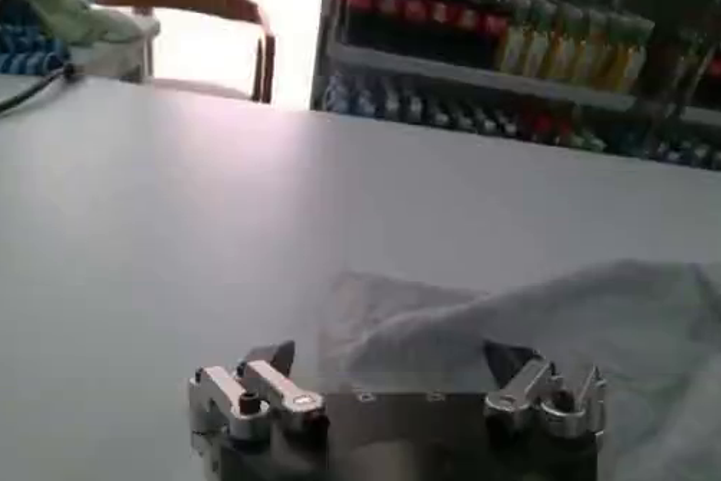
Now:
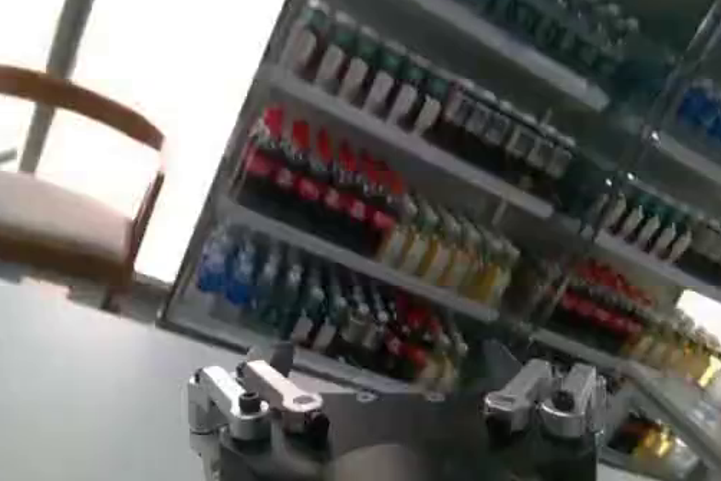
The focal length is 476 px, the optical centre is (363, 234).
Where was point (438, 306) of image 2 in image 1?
[568, 105]
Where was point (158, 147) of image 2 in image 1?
[255, 17]
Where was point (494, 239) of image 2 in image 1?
[622, 16]
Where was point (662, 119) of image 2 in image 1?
out of view
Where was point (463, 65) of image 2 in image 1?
out of view
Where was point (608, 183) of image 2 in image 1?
out of view
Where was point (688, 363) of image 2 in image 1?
out of view
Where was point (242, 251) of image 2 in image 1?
[360, 96]
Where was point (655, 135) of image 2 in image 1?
out of view
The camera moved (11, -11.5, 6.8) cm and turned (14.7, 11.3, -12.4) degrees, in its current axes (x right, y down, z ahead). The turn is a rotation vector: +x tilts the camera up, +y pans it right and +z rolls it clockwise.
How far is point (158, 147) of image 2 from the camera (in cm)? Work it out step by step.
In image 1: (255, 17)
Lens distortion: small
Without the rotation = (255, 17) rotated by (-14.7, -11.3, 12.4) degrees = (201, 117)
Shift in x = 201 - 158 = 43 px
Pixels from centre = 201 - 363 = -162 px
Depth = (focal length · move right - pixels from centre · move ahead) / shift = (476 · 11 - (-162) · 6.8) / 43 = (5236 - (-1101.6)) / 43 = 6337.6 / 43 = 147.4 cm
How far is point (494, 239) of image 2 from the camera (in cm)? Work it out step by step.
In image 1: (622, 16)
Lens distortion: small
Without the rotation = (622, 16) rotated by (-14.7, -11.3, 12.4) degrees = (521, 203)
Shift in y = 203 - 239 = -36 px
Pixels from centre = 203 - 234 = -31 px
Depth = (focal length · move down - pixels from centre · move ahead) / shift = (476 · (-11.5) - (-31) · 6.8) / (-36) = (-5474 - (-210.8)) / (-36) = -5263.2 / (-36) = 146.2 cm
